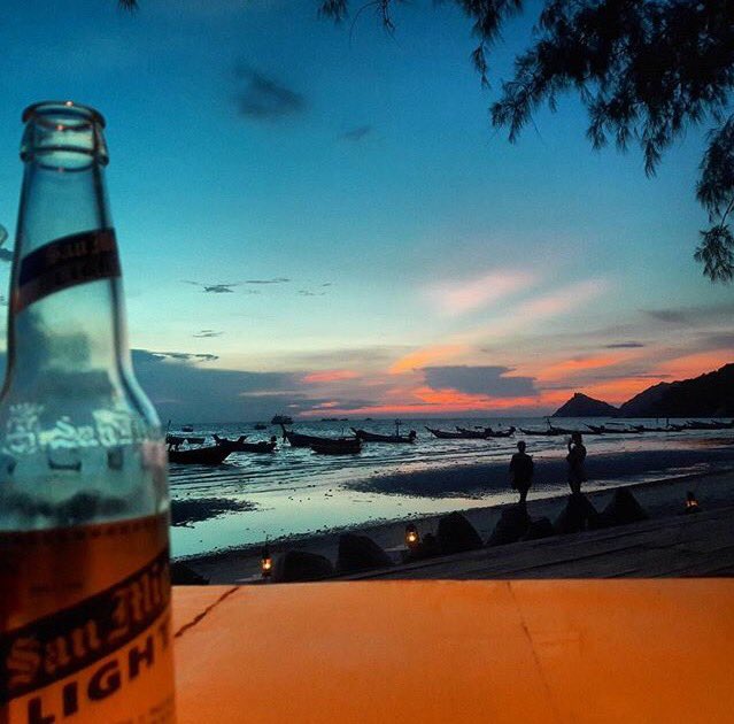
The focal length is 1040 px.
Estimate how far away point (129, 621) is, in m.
0.326
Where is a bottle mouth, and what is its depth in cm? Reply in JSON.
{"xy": [63, 136], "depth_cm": 33.6}
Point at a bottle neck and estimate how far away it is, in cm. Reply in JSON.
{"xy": [66, 278], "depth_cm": 33.4}
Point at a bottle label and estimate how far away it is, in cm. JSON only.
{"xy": [67, 264], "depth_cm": 33.4}
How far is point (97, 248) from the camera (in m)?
0.336
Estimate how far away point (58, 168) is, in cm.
33.5
